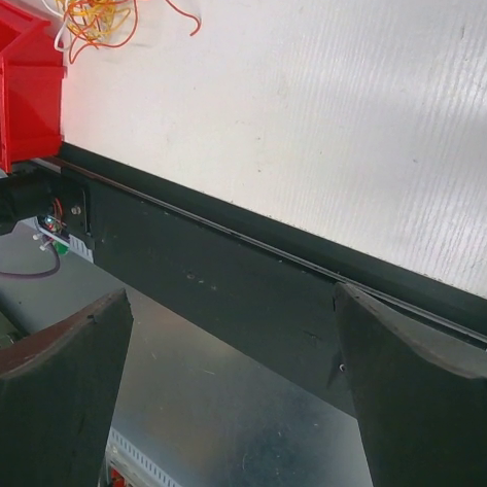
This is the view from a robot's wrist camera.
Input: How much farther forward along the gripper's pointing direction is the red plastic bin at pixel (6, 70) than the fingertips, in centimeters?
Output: 33.8 centimeters
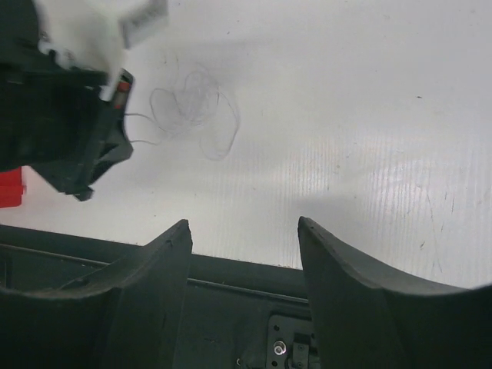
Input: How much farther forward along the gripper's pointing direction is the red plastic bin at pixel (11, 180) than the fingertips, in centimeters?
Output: 20.0 centimeters
